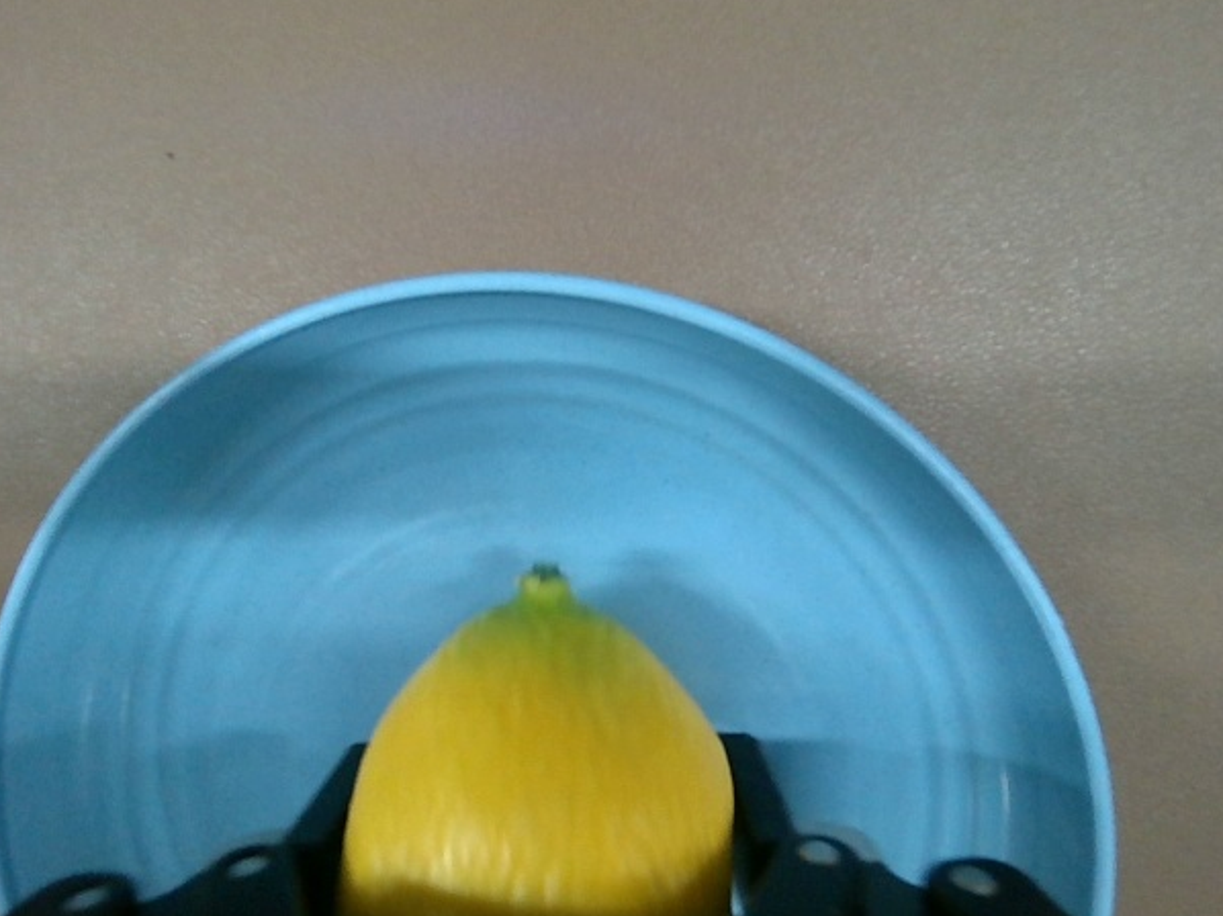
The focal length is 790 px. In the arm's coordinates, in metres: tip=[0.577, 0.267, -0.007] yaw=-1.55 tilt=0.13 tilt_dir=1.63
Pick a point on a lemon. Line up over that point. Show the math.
Lemon: pixel (542, 798)
Going straight down, the gripper lands at: (555, 767)
Error right in the image ≈ 0.011 m
Error up in the image ≈ 0.028 m, after correcting for the viewing angle (in raw pixels, the point is below the landing spot)
Image right, in the arm's axes = (cos(yaw), sin(yaw)) = (cos(-1.55), sin(-1.55)) = (0.021, -1.000)
Image up, in the arm's axes = (-sin(yaw), cos(yaw)) = (1.000, 0.021)
Move = error right × image right + error up × image up = 0.011 × (0.021, -1.000) + 0.028 × (1.000, 0.021) = (0.028, -0.010) m
New position = tip + move = (0.577, 0.267) + (0.028, -0.010) = (0.605, 0.257) m
Distance to move = √(0.028² + (-0.010)²) = 0.030 m
Lined up before moving (within 0.02 m)? 0.030 ≥ 0.02, so no
